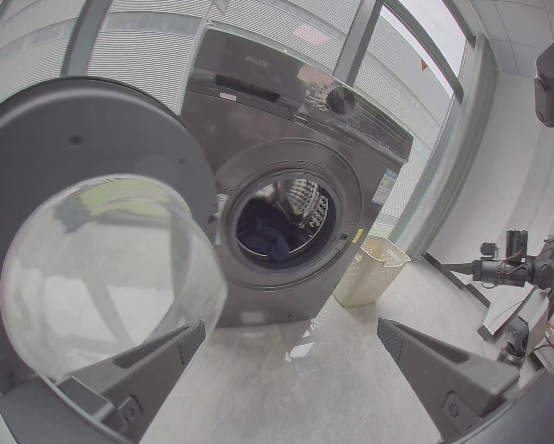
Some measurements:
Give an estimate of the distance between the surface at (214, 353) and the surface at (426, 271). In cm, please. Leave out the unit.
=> 222.7
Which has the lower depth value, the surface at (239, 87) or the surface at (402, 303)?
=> surface at (239, 87)
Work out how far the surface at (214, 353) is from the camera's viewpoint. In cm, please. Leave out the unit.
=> 53.1
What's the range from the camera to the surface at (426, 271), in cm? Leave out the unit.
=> 166.8
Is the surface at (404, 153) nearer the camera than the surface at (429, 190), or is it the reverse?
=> surface at (404, 153)
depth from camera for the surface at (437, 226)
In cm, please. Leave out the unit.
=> 173.1
